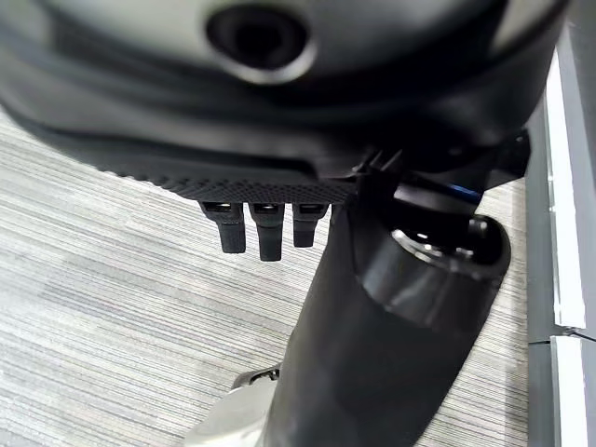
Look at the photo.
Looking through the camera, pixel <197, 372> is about 52.3cm away.
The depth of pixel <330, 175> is 7.6cm.
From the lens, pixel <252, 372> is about 53.0cm away.
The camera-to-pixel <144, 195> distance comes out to 60.0cm.
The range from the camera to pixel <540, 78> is 5.9cm.
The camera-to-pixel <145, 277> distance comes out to 55.5cm.
